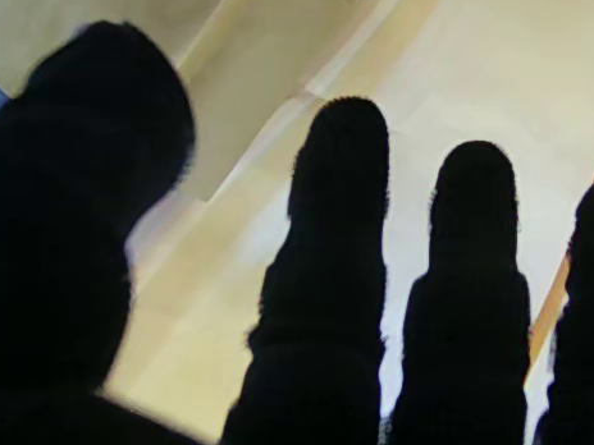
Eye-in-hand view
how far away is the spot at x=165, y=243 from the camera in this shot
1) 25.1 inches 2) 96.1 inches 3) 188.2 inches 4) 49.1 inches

1) 25.1 inches

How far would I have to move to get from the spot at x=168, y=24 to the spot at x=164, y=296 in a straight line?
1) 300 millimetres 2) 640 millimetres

1) 300 millimetres

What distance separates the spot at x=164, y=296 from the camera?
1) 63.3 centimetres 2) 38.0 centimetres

1) 63.3 centimetres

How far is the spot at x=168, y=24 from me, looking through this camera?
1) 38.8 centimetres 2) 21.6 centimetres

1) 38.8 centimetres

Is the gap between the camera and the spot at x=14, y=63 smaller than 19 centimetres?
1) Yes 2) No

2) No

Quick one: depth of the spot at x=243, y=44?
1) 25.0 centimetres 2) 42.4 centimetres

2) 42.4 centimetres

